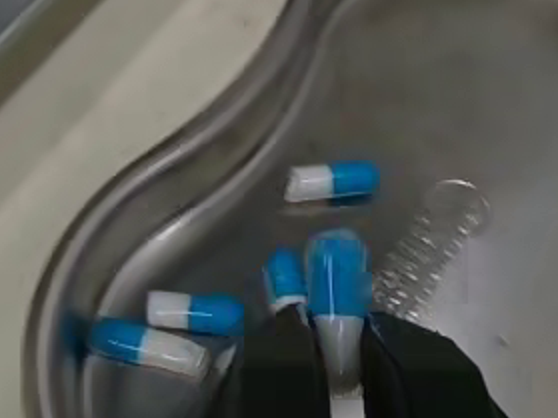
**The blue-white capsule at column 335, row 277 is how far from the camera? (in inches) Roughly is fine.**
5 inches

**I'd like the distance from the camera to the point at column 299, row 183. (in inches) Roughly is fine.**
7 inches

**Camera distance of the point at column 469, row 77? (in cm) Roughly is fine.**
19 centimetres

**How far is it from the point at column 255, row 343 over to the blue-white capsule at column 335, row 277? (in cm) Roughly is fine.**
4 centimetres

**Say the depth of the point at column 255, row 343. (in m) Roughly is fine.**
0.08 metres

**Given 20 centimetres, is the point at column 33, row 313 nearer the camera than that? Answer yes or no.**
Yes

